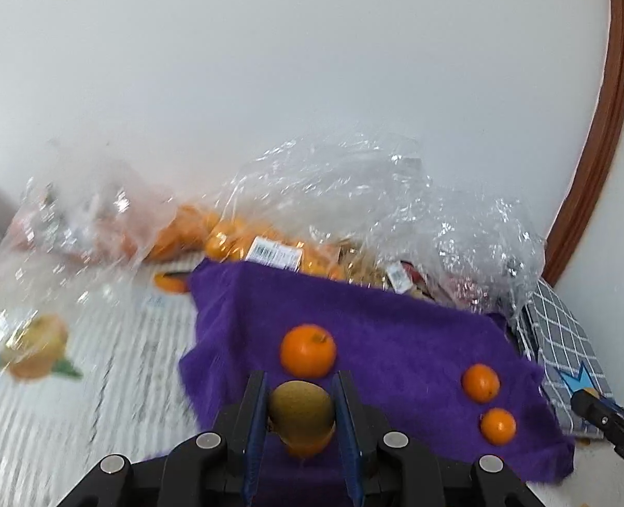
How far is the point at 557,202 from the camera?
574 mm

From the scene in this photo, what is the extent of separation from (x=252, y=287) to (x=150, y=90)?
11.44 inches

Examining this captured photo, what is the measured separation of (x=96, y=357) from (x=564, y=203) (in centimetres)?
87.1

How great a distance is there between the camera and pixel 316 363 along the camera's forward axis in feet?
0.732

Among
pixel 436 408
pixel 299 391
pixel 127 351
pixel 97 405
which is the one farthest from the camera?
pixel 436 408

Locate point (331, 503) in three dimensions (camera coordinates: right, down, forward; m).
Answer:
(0.013, 0.141, 0.141)

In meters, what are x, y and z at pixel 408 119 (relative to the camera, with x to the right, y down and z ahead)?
(0.143, -0.203, 0.432)

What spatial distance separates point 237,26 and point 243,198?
231mm

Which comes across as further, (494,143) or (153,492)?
(494,143)

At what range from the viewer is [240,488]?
0.059m

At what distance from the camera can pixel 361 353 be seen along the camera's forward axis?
287 mm

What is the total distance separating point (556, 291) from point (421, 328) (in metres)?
0.530

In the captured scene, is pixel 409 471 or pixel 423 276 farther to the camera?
pixel 423 276

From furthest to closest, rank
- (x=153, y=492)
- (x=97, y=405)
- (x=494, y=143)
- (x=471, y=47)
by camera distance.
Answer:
(x=494, y=143) > (x=471, y=47) > (x=97, y=405) > (x=153, y=492)

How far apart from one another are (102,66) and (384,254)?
1.475 ft

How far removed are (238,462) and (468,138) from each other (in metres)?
0.546

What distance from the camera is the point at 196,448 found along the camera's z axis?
0.066m

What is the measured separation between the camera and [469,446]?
21.5 centimetres

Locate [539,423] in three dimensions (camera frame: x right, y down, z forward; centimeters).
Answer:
(24.3, 16.6, 23.5)

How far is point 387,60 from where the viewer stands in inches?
15.05

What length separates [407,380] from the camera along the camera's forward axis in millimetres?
269

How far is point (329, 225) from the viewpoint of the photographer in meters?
0.405

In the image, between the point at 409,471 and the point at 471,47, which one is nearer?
the point at 409,471
